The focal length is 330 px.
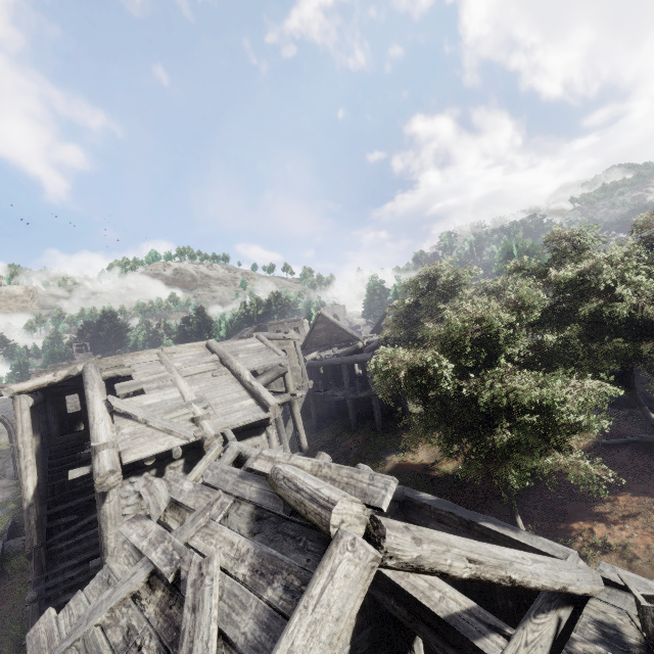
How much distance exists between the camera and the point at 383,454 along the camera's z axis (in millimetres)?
18031

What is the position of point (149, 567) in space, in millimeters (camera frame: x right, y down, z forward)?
(-2446, 3320, 4512)

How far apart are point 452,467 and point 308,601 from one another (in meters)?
15.0

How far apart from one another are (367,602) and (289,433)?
9.00 m

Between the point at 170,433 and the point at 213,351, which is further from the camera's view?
the point at 213,351

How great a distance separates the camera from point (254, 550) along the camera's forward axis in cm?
388

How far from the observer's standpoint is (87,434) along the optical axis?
15.8 m

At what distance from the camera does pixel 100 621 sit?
4.23 m

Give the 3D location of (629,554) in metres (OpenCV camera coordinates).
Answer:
(7.98, 5.99, 8.62)

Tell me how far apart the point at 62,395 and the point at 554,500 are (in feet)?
73.8

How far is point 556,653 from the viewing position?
21.5 feet

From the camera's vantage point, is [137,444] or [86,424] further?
[86,424]

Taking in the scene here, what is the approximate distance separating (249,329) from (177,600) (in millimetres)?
36632

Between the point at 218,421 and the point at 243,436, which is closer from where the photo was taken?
the point at 218,421

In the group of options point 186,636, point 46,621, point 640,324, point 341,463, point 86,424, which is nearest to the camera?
point 186,636

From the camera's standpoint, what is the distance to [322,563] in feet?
9.69

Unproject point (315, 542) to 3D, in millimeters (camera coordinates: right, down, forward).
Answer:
(-128, 2340, 3557)

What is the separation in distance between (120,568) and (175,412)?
224 inches

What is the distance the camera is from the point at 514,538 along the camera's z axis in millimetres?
6727

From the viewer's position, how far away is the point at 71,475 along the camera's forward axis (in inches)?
314

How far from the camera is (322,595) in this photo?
108 inches

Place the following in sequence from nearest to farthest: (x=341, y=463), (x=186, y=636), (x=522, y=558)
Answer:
1. (x=186, y=636)
2. (x=522, y=558)
3. (x=341, y=463)

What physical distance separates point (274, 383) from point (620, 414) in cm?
1611
